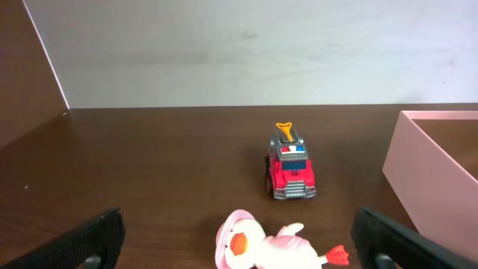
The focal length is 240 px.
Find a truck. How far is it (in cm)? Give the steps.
Position in the image: (289, 172)
Opposite edges: (286, 122), (292, 198)
Apparent span = √((292 − 286)² + (198 − 122)²) = 76 px
Actual span ≈ 11.3 cm
Distance from the camera = focal length × actual span ÷ apparent span = 240 × 11.3 ÷ 76 = 35.7 cm
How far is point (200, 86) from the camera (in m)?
0.621
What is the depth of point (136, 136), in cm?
52.4
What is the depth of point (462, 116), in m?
0.316
